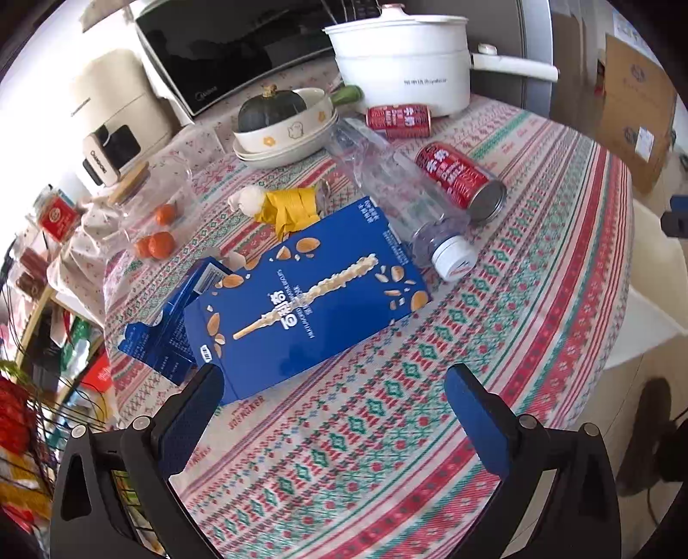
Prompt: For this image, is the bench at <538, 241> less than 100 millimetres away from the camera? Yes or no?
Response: no

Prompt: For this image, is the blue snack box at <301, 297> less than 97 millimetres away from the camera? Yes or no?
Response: no

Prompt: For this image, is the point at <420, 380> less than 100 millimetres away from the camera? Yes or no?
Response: no

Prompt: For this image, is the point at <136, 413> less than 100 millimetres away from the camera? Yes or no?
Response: no

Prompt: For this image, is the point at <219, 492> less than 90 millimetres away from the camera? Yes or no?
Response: no

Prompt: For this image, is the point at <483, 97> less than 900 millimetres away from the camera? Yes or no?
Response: yes

